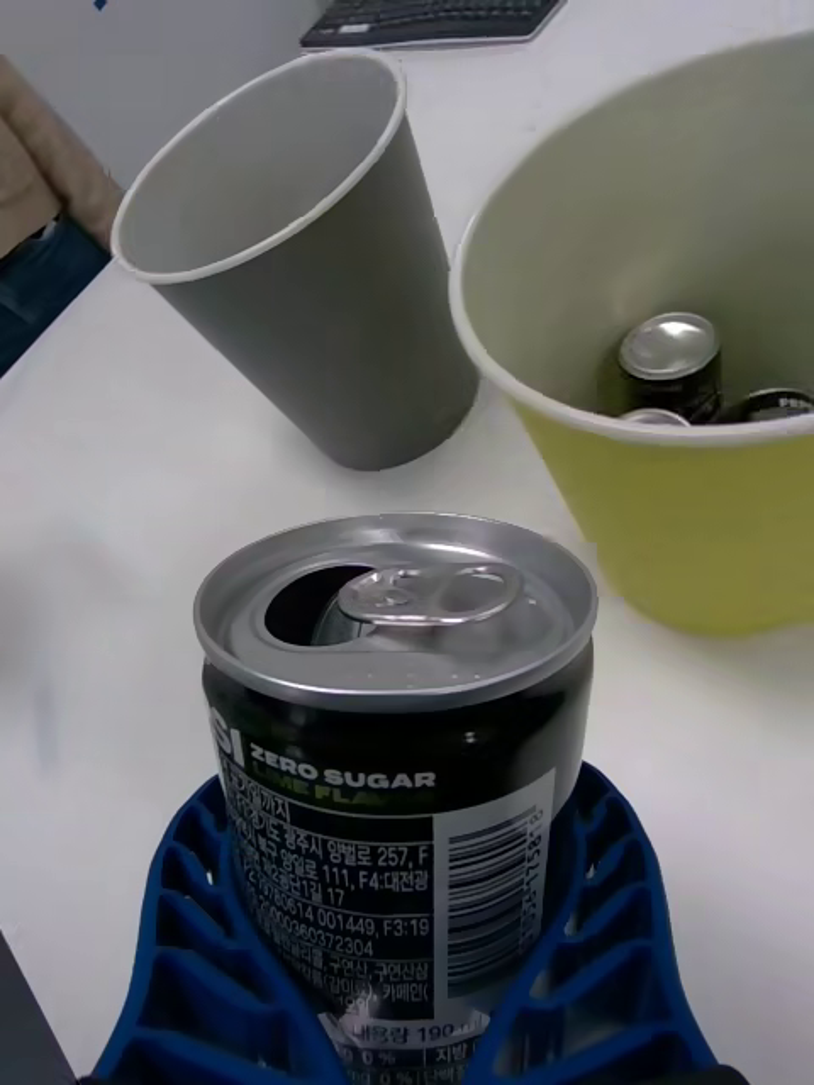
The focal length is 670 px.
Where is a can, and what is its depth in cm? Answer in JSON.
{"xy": [682, 363], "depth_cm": 35.3}
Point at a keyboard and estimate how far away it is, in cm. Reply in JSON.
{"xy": [356, 24], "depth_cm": 94.1}
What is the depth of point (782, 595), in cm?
31.6
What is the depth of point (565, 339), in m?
0.361
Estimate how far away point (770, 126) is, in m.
0.290
